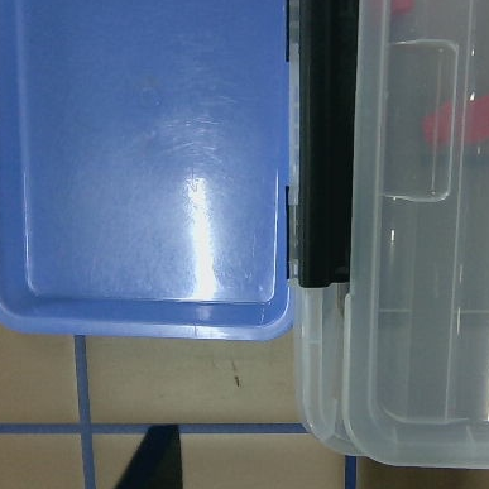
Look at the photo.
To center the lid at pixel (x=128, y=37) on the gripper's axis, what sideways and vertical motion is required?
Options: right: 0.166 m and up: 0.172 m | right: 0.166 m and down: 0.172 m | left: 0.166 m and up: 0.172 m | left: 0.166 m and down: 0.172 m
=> left: 0.166 m and up: 0.172 m
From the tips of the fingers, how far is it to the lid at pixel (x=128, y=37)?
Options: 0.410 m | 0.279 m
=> 0.410 m
